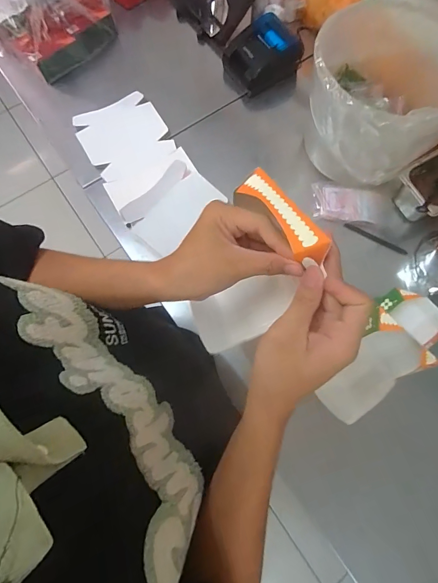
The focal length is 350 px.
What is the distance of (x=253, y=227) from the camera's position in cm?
30.3

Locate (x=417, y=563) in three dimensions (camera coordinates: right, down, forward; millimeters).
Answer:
(453, 606, 837)

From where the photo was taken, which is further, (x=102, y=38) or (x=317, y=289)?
(x=102, y=38)

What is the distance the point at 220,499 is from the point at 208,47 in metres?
0.972

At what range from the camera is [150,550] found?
0.869 ft

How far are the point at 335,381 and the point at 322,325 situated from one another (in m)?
0.367

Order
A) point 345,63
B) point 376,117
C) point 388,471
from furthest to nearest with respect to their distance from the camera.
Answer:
1. point 388,471
2. point 345,63
3. point 376,117

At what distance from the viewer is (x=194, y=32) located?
84.4cm

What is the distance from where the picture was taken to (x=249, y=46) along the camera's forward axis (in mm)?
727

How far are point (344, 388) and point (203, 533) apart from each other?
13.73 inches

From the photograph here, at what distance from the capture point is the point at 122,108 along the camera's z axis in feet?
2.498

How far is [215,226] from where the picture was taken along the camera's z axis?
31.2 cm

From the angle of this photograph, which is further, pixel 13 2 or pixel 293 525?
pixel 293 525

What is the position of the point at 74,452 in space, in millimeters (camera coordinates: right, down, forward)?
(-88, 98, 243)

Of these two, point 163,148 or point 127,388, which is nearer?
point 127,388

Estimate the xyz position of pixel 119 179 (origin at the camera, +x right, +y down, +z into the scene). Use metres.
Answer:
(-0.204, -0.237, 0.723)

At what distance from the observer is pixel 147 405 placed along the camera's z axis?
1.090 ft

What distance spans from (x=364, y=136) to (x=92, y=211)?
56.19 inches

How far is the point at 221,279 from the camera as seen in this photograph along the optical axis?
319 millimetres

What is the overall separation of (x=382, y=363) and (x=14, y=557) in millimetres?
521

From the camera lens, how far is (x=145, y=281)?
13.60 inches

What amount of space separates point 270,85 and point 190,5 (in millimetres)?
311

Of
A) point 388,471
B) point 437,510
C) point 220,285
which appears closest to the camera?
point 220,285
